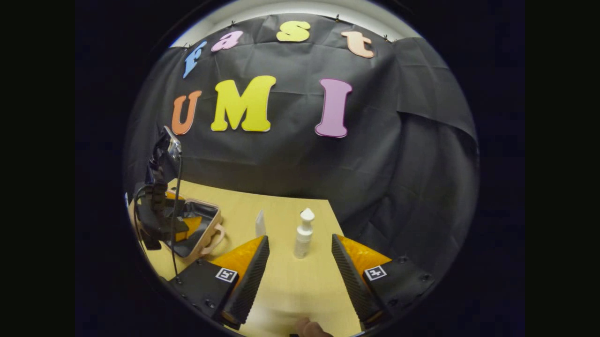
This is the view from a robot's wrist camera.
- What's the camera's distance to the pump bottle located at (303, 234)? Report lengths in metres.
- Approximately 0.388 metres.
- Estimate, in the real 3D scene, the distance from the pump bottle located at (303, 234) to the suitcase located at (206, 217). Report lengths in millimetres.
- Approximately 424 millimetres.
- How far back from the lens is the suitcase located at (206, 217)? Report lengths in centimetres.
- Approximately 54.1 centimetres.
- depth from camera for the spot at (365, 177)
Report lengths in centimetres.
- Approximately 81.3 centimetres.
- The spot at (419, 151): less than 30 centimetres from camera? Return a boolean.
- False
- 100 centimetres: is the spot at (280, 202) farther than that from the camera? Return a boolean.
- False
